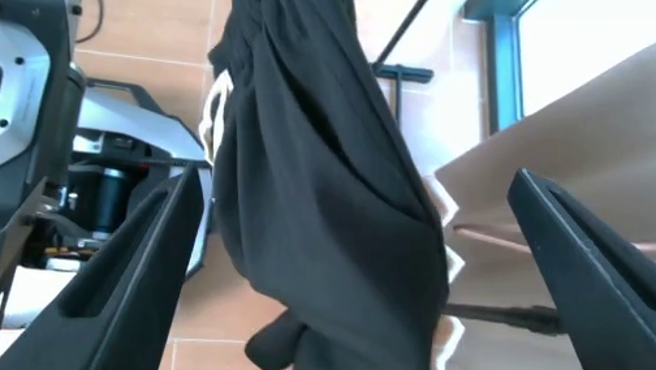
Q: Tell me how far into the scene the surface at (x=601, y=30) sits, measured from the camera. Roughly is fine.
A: 114 cm
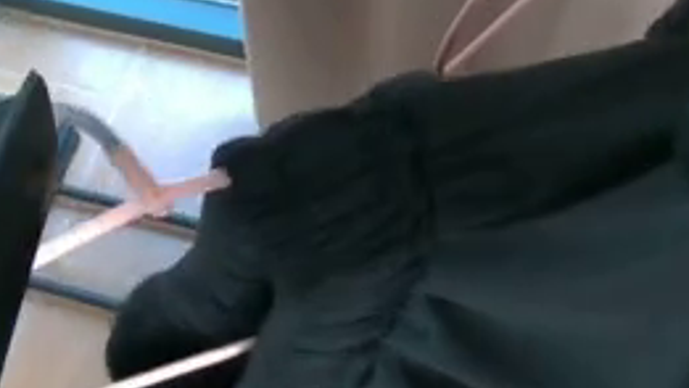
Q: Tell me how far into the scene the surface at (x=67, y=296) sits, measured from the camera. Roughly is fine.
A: 136 cm
